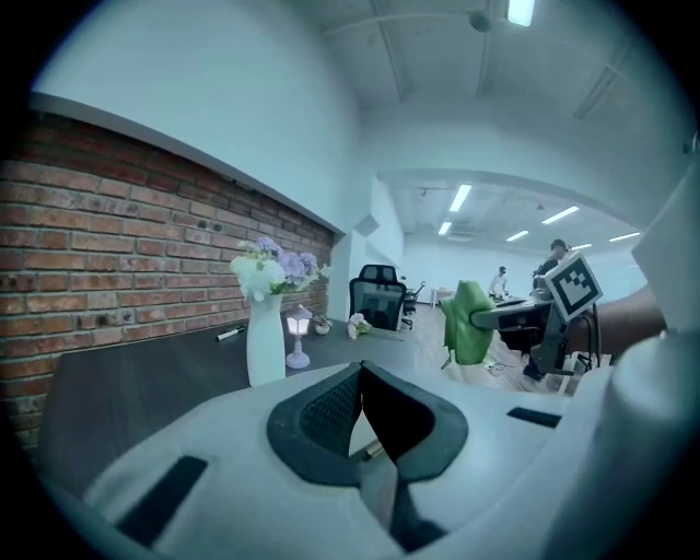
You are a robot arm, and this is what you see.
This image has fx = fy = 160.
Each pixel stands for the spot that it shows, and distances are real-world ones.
spatial distance pixel x=255, y=202 to pixel x=327, y=231:
0.76 metres.
spatial distance pixel x=430, y=341 to pixel x=353, y=149:
2.98 metres.
spatial distance pixel x=341, y=308 to pixel x=432, y=173:
1.62 metres.
depth of pixel x=341, y=308:
1.55 metres.
